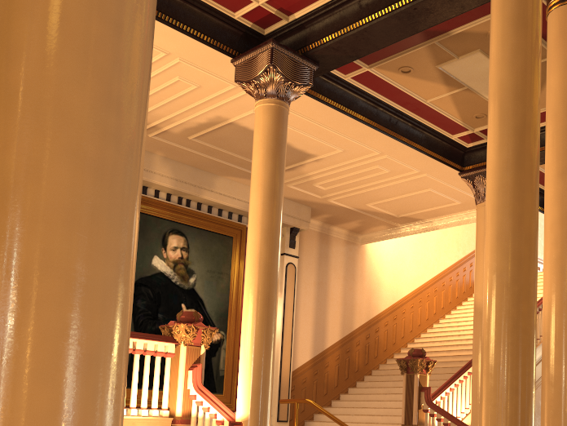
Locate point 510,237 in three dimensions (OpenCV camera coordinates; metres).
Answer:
(1.46, 0.14, 4.51)

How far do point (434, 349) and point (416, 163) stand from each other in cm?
570

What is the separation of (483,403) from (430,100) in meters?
5.61

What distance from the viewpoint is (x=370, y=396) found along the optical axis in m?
14.2

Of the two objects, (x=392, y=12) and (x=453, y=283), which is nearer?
(x=392, y=12)

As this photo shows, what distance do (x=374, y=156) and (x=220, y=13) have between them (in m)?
4.40

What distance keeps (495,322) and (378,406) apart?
32.0 ft

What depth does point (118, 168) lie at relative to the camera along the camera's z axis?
1.62 m

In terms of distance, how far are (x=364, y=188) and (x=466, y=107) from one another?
152 inches

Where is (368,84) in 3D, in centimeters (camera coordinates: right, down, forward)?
(103, -154, 902)

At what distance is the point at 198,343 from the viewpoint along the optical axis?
26.3 ft

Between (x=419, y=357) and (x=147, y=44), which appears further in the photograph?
(x=419, y=357)

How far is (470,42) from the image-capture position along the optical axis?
26.1ft

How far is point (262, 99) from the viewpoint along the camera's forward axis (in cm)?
773

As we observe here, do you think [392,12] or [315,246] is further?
[315,246]

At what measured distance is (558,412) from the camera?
4.74 meters

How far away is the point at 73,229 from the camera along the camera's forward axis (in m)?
1.52

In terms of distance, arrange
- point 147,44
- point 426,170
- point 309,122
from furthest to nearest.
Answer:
1. point 426,170
2. point 309,122
3. point 147,44

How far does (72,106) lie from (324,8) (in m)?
6.26

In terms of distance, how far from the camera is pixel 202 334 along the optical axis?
314 inches

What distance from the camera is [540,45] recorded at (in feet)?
16.3

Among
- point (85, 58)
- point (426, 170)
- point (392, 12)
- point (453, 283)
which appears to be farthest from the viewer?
point (453, 283)

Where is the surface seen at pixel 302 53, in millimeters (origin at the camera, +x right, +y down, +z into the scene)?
(196, -1634, 7892)
